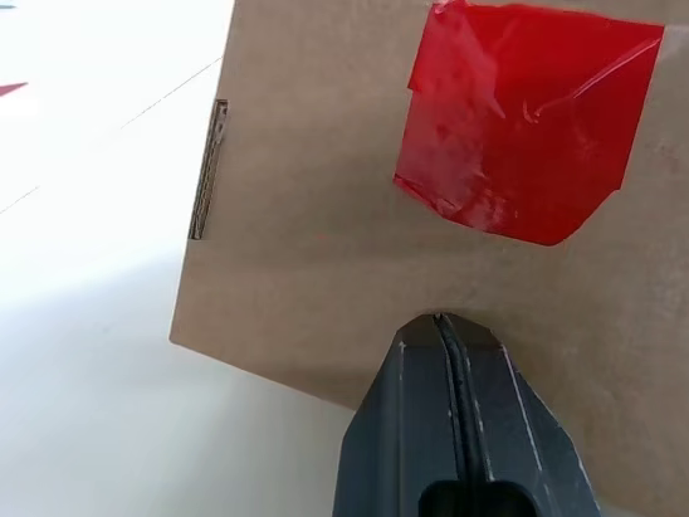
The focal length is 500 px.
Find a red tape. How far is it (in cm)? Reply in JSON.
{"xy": [529, 92], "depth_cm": 8.4}
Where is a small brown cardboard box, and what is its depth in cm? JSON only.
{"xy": [655, 327], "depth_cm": 8.6}
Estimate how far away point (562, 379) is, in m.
0.091
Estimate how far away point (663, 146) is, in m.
0.082
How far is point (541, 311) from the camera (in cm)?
9.1
